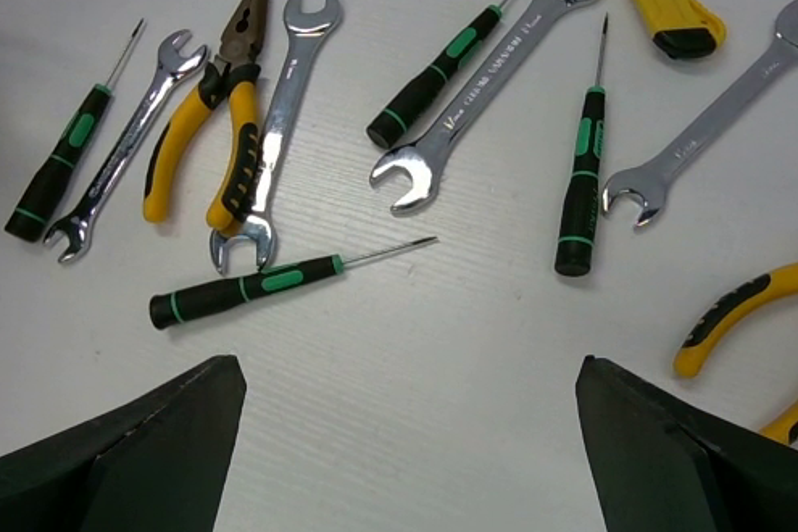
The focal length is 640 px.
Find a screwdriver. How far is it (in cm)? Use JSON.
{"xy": [242, 297], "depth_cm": 31.2}
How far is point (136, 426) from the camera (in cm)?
9.9
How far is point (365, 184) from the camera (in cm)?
32.8
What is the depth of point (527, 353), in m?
0.295
